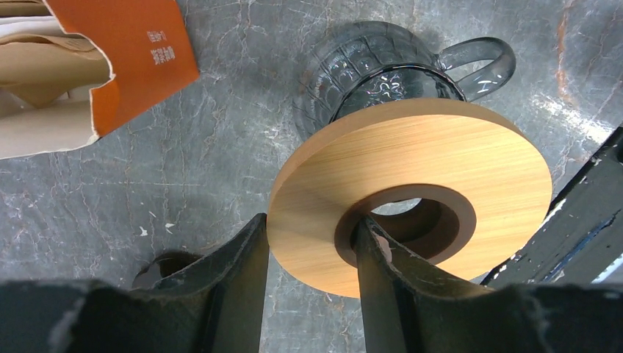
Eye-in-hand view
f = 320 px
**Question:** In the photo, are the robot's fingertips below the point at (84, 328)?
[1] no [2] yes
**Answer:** 1

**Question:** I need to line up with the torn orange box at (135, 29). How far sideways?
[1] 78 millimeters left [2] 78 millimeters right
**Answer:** 1

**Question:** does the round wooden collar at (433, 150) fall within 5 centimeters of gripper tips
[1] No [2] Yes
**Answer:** 1

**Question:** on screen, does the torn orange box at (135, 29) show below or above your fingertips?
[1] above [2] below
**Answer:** 1

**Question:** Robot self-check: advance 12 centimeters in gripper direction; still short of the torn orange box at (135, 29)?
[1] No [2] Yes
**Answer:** 1

